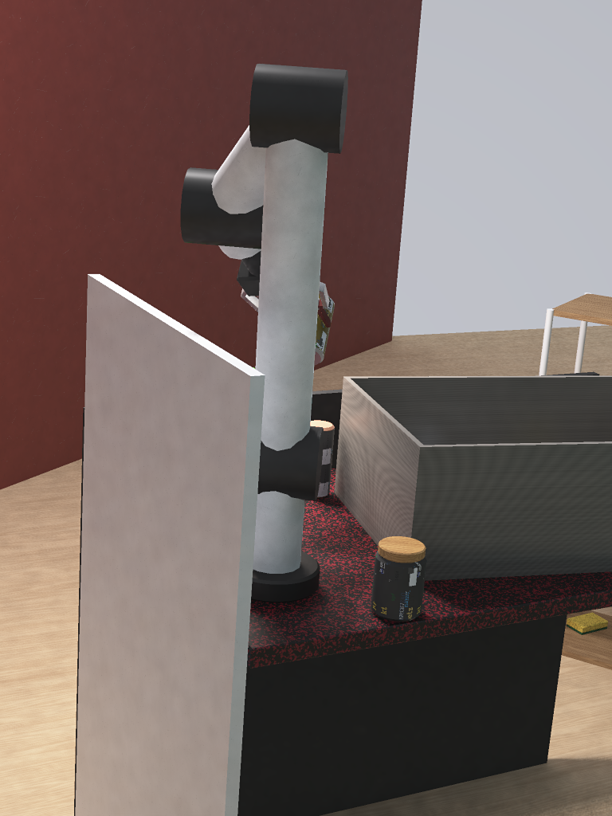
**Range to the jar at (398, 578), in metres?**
~1.89 m

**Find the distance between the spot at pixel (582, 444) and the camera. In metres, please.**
~2.07 m

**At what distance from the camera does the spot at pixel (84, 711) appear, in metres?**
~2.42 m

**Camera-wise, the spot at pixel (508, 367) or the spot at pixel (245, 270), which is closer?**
The spot at pixel (245, 270)

